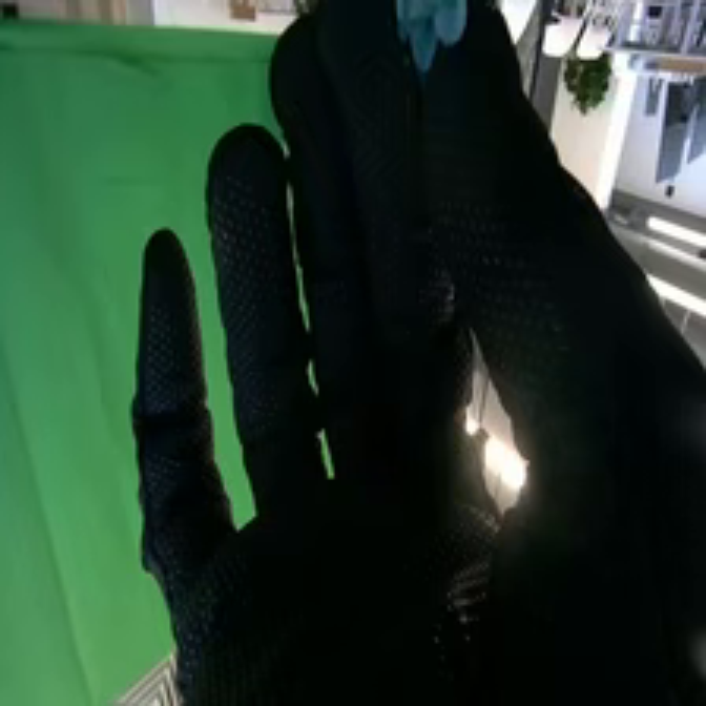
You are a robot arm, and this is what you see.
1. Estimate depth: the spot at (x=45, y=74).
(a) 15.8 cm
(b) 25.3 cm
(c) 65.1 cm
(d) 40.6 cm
c
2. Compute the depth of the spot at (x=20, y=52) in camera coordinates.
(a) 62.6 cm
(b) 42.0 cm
a
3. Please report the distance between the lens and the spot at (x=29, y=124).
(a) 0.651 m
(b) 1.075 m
a
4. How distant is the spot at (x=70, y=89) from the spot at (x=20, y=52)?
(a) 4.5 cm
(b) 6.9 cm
b
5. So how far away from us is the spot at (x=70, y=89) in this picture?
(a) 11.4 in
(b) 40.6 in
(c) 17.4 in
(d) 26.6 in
d
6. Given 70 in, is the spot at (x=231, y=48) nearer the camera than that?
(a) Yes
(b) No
a
